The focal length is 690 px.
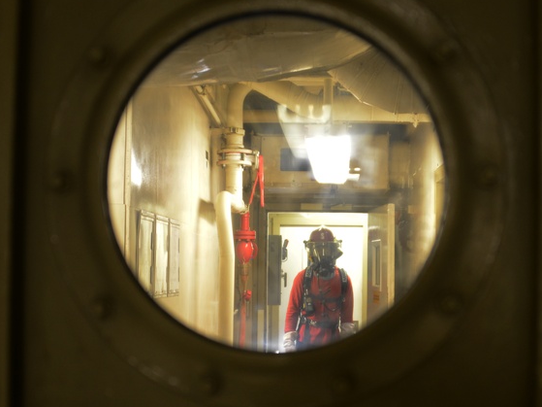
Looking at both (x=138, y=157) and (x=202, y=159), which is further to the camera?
(x=202, y=159)

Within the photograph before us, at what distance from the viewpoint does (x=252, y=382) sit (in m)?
0.97

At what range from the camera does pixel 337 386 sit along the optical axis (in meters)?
0.95

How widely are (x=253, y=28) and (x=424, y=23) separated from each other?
119cm

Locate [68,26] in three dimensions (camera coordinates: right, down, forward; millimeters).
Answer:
(-305, -266, 1033)

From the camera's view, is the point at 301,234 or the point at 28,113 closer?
the point at 28,113

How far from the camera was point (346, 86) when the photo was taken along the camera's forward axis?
10.9 ft

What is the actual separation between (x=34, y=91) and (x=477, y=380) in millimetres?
768

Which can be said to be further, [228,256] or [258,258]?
[258,258]

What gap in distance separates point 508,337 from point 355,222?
5.65m

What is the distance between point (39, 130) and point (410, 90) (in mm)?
2672

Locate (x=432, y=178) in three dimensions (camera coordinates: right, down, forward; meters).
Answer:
(0.94, -0.15, 3.98)

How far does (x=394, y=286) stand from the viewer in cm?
540

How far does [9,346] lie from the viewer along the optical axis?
97cm

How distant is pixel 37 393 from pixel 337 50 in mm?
1570

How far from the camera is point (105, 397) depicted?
3.27 feet

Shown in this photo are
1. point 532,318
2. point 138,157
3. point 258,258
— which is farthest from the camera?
point 258,258

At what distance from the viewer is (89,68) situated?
40.1 inches

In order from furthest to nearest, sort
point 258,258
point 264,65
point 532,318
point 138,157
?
1. point 258,258
2. point 138,157
3. point 264,65
4. point 532,318

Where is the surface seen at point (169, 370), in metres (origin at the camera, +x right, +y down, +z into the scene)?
(-0.14, 0.24, 0.98)

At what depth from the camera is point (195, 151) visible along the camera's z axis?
4224mm

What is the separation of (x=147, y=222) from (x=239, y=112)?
167cm

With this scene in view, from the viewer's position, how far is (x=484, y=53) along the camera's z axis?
993mm
